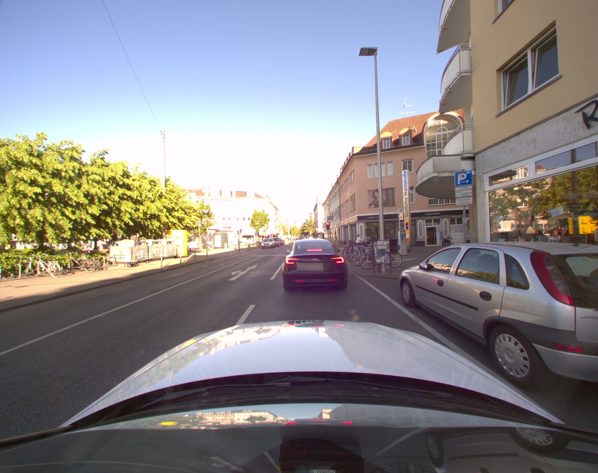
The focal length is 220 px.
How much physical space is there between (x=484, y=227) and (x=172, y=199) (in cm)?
2075

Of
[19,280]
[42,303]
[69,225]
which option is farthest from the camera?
[69,225]

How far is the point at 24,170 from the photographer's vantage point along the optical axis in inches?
392

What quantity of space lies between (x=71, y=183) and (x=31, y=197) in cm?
185

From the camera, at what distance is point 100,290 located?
781 cm

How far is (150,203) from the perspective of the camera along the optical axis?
16398mm

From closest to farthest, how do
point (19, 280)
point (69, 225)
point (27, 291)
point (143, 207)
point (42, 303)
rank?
point (42, 303)
point (27, 291)
point (19, 280)
point (69, 225)
point (143, 207)

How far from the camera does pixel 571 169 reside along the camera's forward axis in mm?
5559

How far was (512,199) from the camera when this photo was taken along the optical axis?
822 centimetres

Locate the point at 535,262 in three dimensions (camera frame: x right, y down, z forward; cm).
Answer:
(233, 27, 225)

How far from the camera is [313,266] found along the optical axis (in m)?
5.86

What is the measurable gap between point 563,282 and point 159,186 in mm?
21937

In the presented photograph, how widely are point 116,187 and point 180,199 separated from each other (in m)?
5.52

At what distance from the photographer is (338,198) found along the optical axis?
138 feet

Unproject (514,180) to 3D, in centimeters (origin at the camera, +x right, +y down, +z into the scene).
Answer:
(666, -169, 705)

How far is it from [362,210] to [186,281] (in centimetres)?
2256

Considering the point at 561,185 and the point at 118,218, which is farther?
the point at 118,218

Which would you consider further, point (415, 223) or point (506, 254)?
point (415, 223)

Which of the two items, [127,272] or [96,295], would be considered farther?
[127,272]

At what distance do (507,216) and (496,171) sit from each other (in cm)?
181

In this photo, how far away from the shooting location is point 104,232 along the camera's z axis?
13.1 meters

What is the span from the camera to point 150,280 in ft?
30.8

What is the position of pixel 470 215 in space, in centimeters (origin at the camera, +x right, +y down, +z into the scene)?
(810, -95, 1081)
